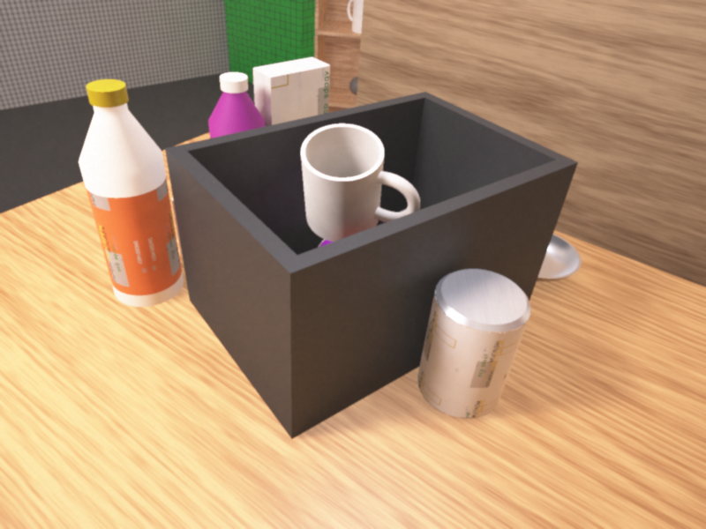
closer to viewer pixel (x=302, y=0) vs the bottle near (x=130, y=200)	bottle near (x=130, y=200)
d(the bottle near (x=130, y=200), the can near (x=471, y=341)) (millimeters)	313
the can near (x=471, y=341) camera range (millimeters)	397
more distant: the mug near (x=349, y=196) or pixel (x=247, y=133)	pixel (x=247, y=133)
pixel (x=284, y=190) camera depth (millimeters)	533
point-to-point distance the mug near (x=349, y=196)–pixel (x=200, y=416) (millimeters)	218
camera-to-pixel (x=197, y=251) distance (millimeters)	471
